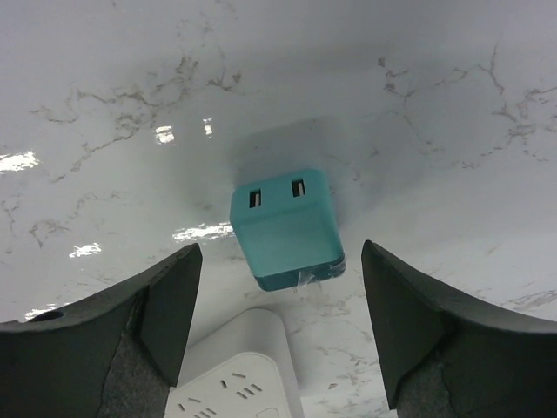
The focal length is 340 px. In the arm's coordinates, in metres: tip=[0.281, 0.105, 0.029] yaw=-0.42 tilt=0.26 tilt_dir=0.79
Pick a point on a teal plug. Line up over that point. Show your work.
Teal plug: pixel (286, 228)
Where the gripper would land: (279, 252)
Offset right in the image ≈ 0.003 m
Offset up in the image ≈ 0.019 m
Image right, in the arm's axes = (cos(yaw), sin(yaw)) = (cos(-0.42), sin(-0.42)) = (0.913, -0.408)
Image up, in the arm's axes = (-sin(yaw), cos(yaw)) = (0.408, 0.913)
Move = offset right · image right + offset up · image up = 0.003 · (0.913, -0.408) + 0.019 · (0.408, 0.913) = (0.010, 0.016) m
New position = tip + move = (0.281, 0.105) + (0.010, 0.016) = (0.291, 0.121) m
Length of the move = √(0.010² + 0.016²) = 0.019 m
Lined up to begin with (within 0.02 m)? 0.019 < 0.02, so yes
